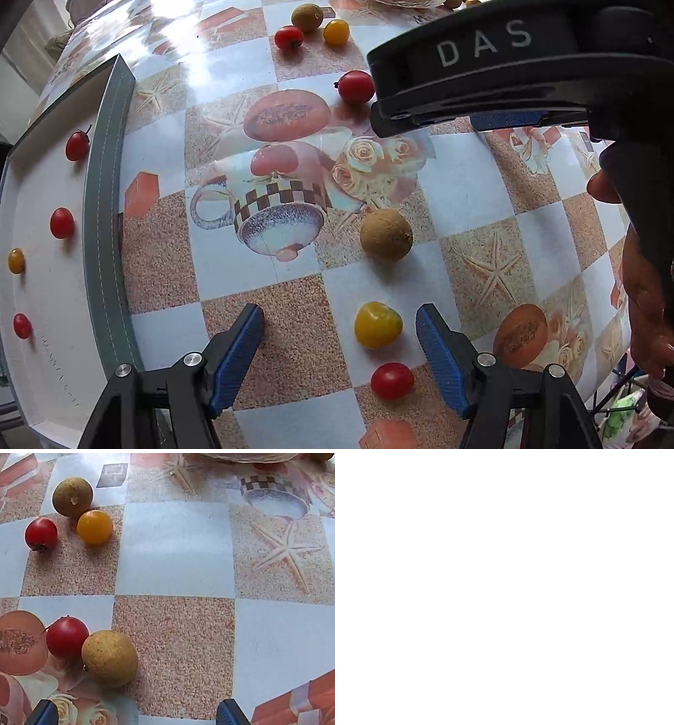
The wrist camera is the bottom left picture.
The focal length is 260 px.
Q1. Can you tell how far the bigger red tomato @ column 67, row 638 is from the camera?
A1. 120 mm.

Q2. Is the tan round fruit @ column 109, row 659 or pixel column 214, row 510 the nearer one?
A2. The tan round fruit @ column 109, row 659.

Q3. How far is pixel column 169, row 456 from me, looking through this camera?
A3. 180 mm.

Q4. What distance separates pixel column 194, row 461 from the camera?
A4. 176 mm.

Q5. Please tell me whether pixel column 69, row 698 or pixel column 325, row 463 is farther from the camera.
A5. Pixel column 325, row 463.

Q6. Pixel column 263, row 473 and the tan round fruit @ column 109, row 659: distance?
A6. 163 mm.

